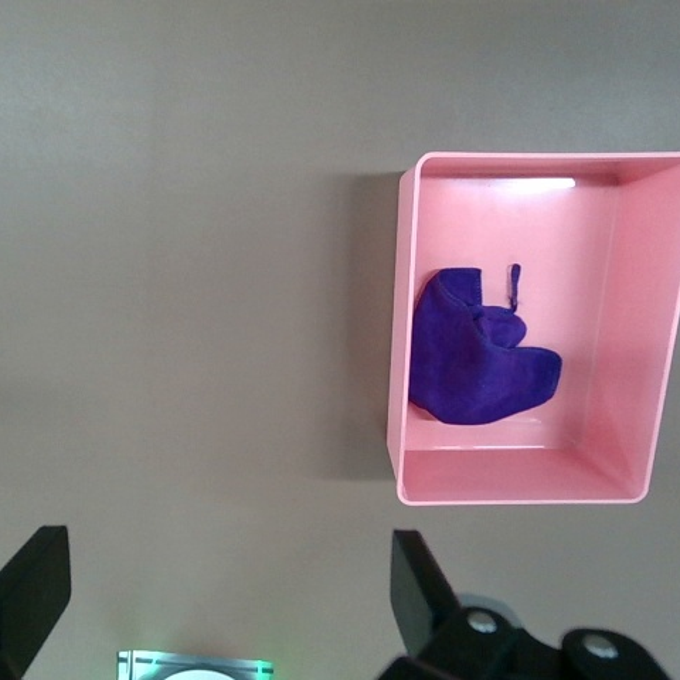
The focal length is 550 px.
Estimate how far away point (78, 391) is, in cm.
59.8
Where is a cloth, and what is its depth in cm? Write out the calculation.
Position in the image: (471, 361)
Endpoints: (480, 272), (487, 422)
Size in pixels = sqrt((487 - 480)^2 + (422 - 272)^2) = 150 px
Actual size ≈ 15.6 cm
Distance from the camera = focal length * actual size / size in pixels = 550 * 15.6 / 150 = 57.2 cm
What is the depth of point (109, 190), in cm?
54.6
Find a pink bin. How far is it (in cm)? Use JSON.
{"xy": [666, 342], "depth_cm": 49.5}
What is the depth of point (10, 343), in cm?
58.5
